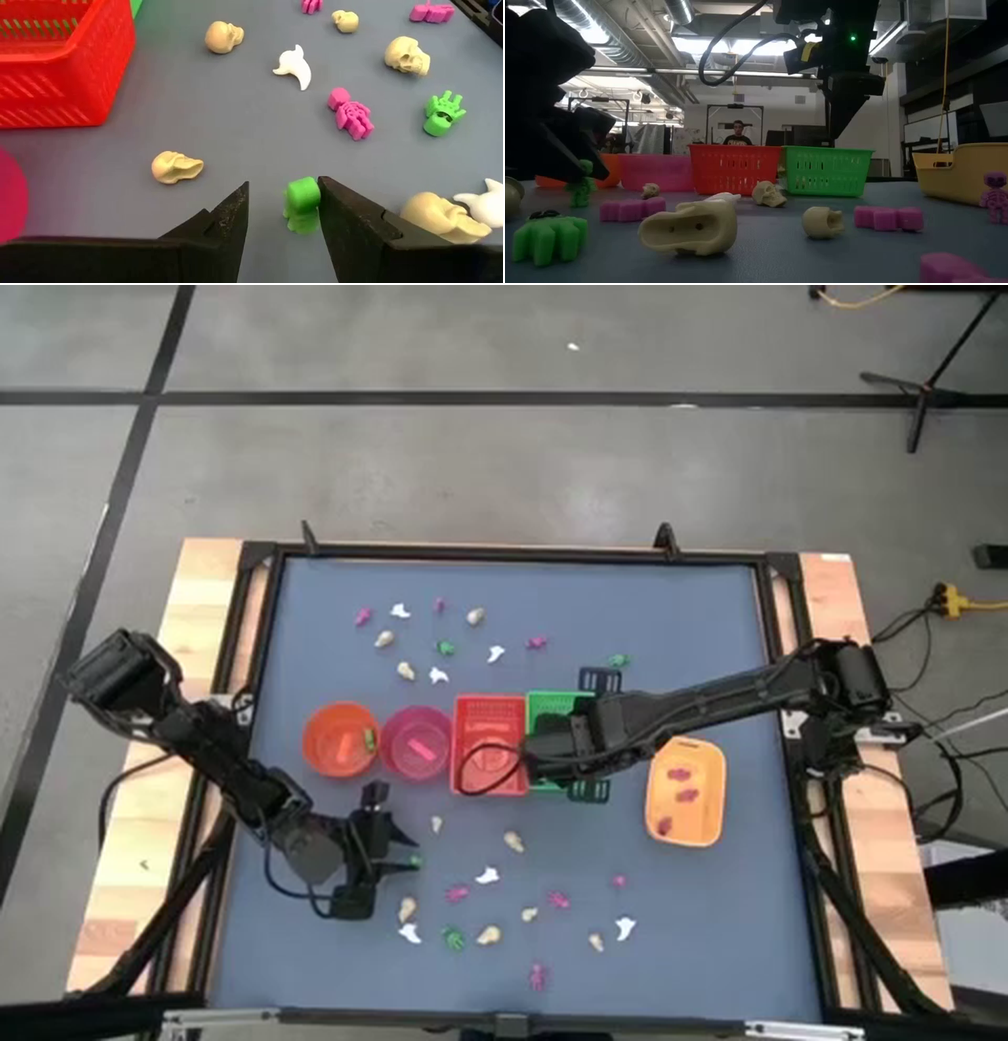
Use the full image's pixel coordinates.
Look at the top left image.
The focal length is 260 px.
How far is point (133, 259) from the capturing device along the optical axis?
3.5cm

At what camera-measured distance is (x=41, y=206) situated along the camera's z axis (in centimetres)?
12.4

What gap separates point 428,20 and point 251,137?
0.206 metres

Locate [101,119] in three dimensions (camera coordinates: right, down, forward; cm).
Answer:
(-9.1, -1.4, 15.1)

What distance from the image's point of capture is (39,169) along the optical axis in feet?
0.448

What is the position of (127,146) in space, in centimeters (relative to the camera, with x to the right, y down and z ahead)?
(-7.3, 0.1, 14.6)

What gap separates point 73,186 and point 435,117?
0.666ft

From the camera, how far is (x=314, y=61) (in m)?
0.194

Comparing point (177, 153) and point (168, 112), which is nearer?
point (177, 153)

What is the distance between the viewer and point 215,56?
0.647 ft

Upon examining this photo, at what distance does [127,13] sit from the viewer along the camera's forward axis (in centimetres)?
17.0

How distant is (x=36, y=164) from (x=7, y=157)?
0.015 metres

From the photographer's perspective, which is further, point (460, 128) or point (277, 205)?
point (460, 128)

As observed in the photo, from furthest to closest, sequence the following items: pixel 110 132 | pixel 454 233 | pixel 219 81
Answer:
pixel 219 81
pixel 110 132
pixel 454 233

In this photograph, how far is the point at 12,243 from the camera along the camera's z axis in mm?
35

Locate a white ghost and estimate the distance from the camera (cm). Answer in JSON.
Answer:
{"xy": [293, 64], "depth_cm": 17.7}

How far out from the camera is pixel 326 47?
0.206 meters

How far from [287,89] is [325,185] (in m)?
0.098
